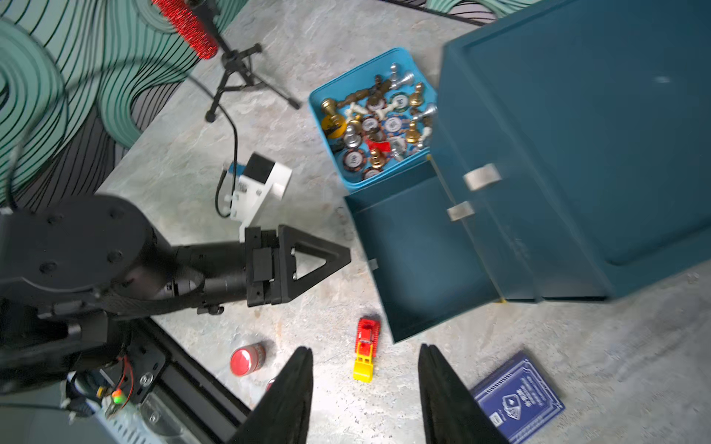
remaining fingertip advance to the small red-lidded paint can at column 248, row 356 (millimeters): 156
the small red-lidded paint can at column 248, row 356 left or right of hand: left
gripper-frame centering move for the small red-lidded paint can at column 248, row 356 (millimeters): left: 150, down: 212
